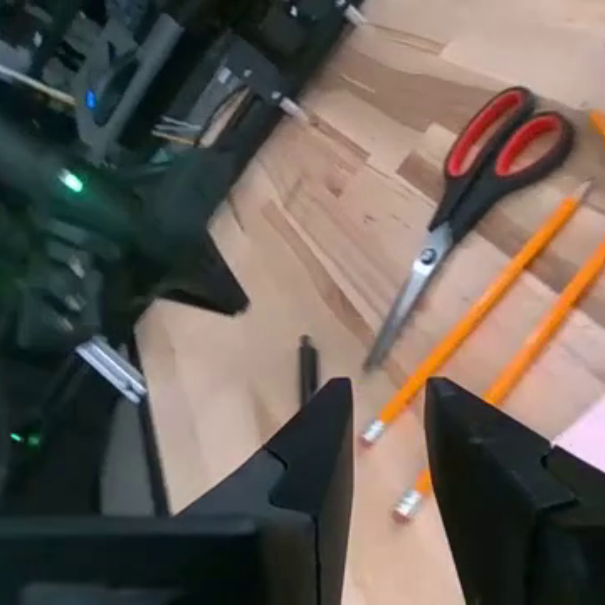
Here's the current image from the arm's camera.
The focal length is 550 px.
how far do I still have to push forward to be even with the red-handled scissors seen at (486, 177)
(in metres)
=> The forward distance from the fingertips along the gripper's pointing direction to the red-handled scissors seen at (486, 177) is 0.231 m.
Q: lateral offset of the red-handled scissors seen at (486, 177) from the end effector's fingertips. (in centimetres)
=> The lateral offset of the red-handled scissors seen at (486, 177) from the gripper fingertips is 7.3 cm right.
